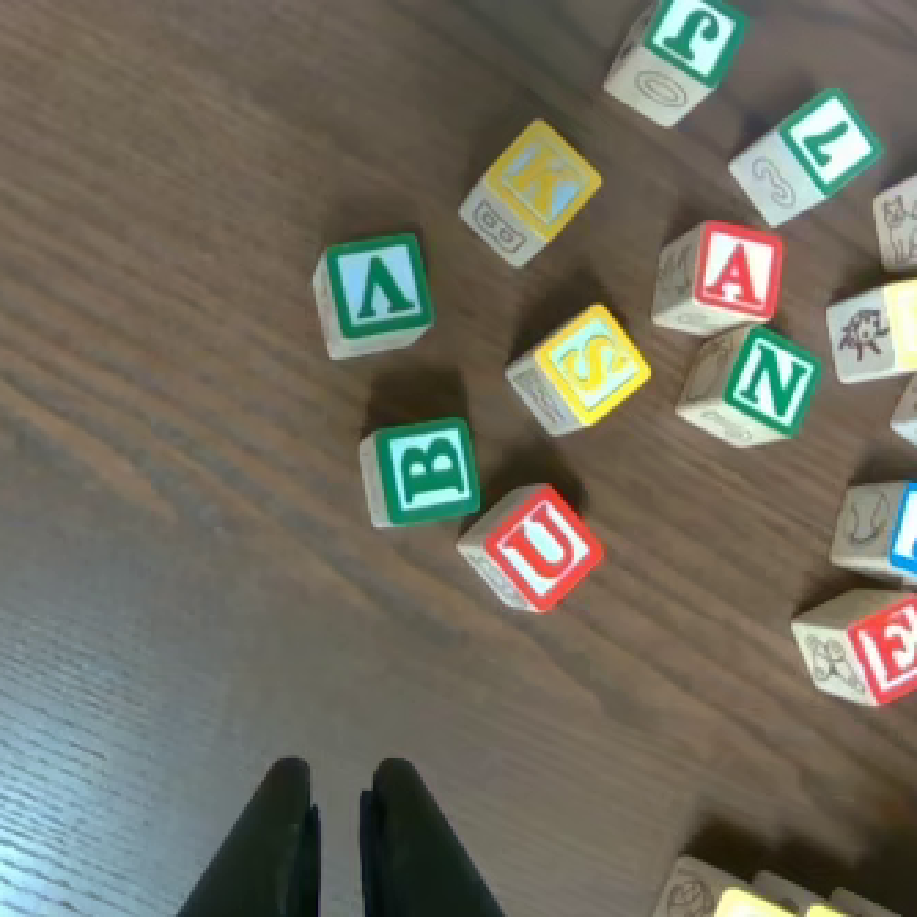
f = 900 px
- With only leftward moves allowed in the camera's view, which of the red-bordered cube located at (720, 270) or the wooden block located at (536, 188) should be moved to close the gap between them?
- The red-bordered cube
- With sorted(objs, key=lambda o: o.x), would the red-bordered cube located at (720, 270) appear after or before a detection at the image's centre column?
- After
